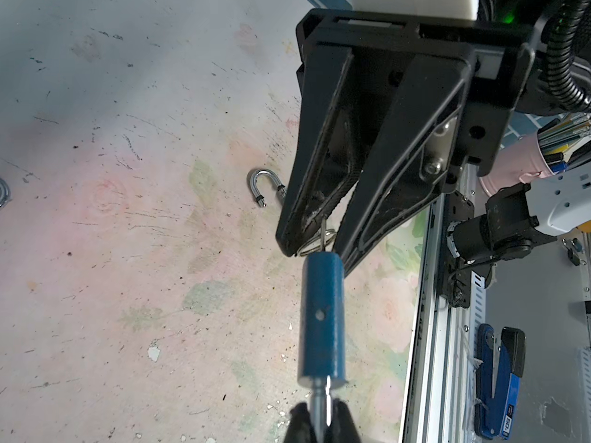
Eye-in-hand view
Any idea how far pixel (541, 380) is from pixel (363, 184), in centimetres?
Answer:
It comes to 66.8 centimetres.
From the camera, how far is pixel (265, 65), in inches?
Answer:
Depth: 17.6 inches.
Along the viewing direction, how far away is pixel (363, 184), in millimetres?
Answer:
That's 113 millimetres.
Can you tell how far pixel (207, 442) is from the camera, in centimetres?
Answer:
Depth: 28.8 centimetres.
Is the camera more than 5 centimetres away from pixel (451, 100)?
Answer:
Yes.
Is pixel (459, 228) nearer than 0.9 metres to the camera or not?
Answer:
Yes.
